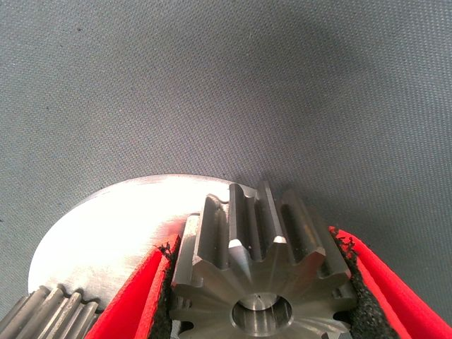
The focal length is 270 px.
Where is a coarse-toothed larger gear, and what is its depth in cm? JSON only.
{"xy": [263, 272], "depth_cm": 6.7}
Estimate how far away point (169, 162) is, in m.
0.097
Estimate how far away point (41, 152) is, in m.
0.096
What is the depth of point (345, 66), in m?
0.083
